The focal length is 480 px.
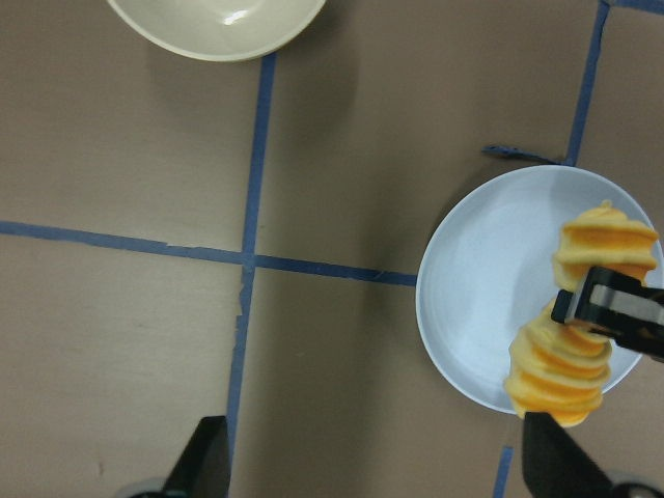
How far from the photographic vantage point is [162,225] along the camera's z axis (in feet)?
1.331

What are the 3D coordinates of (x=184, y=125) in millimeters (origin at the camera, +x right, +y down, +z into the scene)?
(-124, -101, 392)

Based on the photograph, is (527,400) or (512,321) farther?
(512,321)

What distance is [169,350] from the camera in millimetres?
425

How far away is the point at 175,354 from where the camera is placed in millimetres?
425

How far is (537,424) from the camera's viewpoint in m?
0.135

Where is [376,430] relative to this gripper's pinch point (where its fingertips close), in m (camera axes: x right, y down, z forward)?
(0.024, 0.109, 0.280)

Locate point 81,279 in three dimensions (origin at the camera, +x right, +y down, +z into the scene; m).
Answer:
(-0.220, 0.027, 0.412)

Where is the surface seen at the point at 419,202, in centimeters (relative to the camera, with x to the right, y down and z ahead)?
(7.0, -3.8, 40.6)

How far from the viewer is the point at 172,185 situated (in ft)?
1.312

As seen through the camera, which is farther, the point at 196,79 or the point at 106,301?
the point at 106,301

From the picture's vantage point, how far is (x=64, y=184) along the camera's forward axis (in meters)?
0.398

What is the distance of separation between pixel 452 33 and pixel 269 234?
0.725 ft

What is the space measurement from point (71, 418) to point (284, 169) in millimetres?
298

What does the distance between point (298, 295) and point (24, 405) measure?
0.882 feet

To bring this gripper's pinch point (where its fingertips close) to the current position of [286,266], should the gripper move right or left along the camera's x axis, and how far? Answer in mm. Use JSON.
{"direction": "left", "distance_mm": 55}

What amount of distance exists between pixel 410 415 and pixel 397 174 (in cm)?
21.8

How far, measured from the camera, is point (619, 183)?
40.4cm

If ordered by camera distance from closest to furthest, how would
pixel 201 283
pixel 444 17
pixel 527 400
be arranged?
1. pixel 527 400
2. pixel 444 17
3. pixel 201 283

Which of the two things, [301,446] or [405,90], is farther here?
[301,446]

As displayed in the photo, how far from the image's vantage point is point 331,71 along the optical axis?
1.268 ft

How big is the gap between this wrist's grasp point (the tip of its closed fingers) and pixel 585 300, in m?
0.183

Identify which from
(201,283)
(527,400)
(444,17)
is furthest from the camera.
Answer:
(201,283)

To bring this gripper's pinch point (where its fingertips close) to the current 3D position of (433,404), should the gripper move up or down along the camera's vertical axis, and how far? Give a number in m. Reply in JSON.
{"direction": "down", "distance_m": 0.084}

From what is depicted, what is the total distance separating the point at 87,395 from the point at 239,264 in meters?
0.185

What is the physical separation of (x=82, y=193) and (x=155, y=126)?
0.276 ft

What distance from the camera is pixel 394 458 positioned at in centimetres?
44.5
